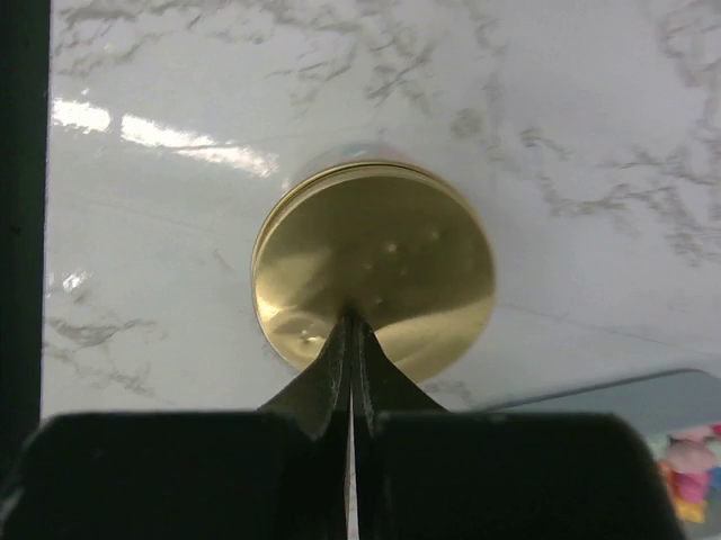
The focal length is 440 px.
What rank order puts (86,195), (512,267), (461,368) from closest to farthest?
1. (86,195)
2. (512,267)
3. (461,368)

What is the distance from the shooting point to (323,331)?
0.151 meters

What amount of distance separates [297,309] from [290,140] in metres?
0.082

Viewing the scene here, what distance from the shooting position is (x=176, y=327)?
225 mm

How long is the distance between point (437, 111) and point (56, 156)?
164mm

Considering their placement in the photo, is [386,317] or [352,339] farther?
[386,317]

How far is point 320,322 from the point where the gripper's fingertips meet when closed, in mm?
11

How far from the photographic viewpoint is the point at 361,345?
0.119 meters

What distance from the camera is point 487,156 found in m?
0.199

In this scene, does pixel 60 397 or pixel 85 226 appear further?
pixel 60 397

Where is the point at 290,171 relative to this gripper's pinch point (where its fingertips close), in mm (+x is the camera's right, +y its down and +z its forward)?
(-28, -65, 46)

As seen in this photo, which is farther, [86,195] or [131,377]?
[131,377]

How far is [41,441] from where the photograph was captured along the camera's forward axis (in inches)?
1.34

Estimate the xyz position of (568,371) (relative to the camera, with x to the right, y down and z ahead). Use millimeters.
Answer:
(123, 59, 257)

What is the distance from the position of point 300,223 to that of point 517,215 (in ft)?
0.404

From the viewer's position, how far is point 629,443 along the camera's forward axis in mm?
33

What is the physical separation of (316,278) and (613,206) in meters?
0.160

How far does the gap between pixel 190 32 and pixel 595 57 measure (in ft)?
0.546

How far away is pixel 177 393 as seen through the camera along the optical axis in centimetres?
24.2

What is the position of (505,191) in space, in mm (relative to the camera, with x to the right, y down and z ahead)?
(69, -37, 207)

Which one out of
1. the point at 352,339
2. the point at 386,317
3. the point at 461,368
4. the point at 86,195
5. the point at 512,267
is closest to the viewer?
the point at 352,339

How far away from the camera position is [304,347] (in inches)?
6.02

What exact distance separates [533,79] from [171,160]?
0.159 m

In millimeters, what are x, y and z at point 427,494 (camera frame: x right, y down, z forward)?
(5, 16, 31)

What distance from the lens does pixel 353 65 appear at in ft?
0.588

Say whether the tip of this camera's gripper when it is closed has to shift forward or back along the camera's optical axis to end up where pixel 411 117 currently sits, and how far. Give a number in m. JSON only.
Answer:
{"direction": "forward", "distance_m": 0.041}

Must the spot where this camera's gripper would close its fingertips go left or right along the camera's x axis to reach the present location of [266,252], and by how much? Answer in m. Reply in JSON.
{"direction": "left", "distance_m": 0.027}
